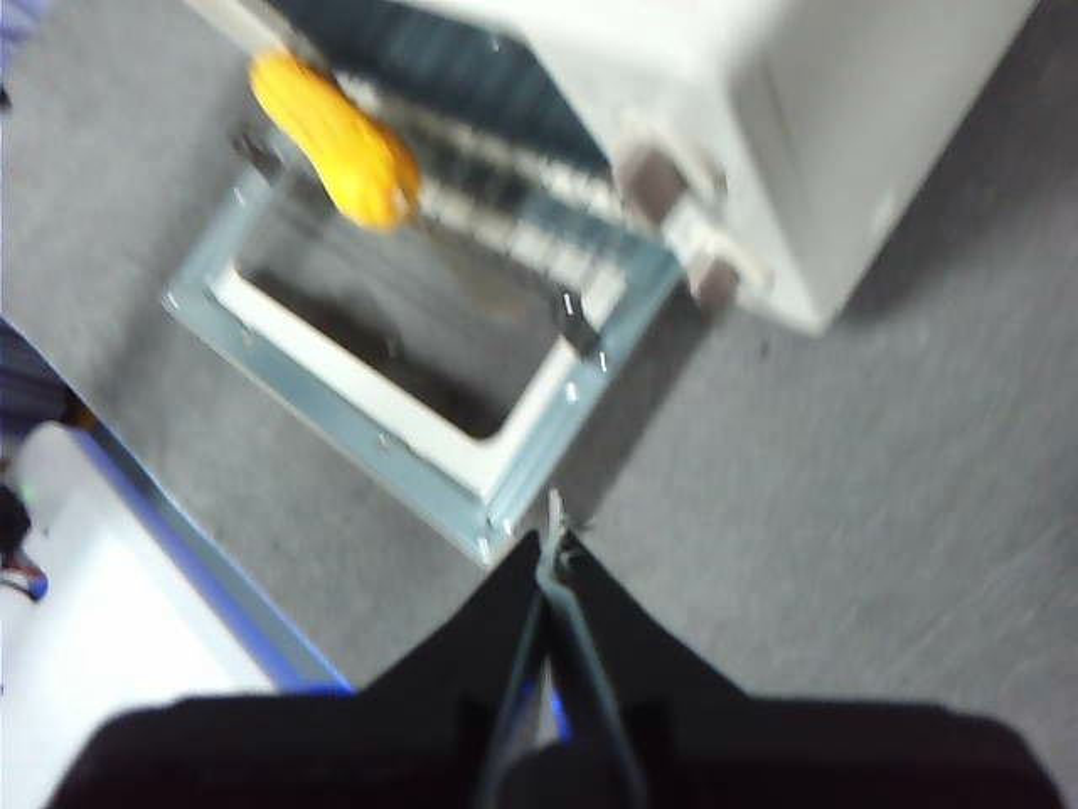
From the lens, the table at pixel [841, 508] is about 12.4 inches away.
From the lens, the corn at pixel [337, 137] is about 12.9 inches away.
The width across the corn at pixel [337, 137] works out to 1.4 inches.
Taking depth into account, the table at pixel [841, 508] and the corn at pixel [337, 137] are 10.4 inches apart.
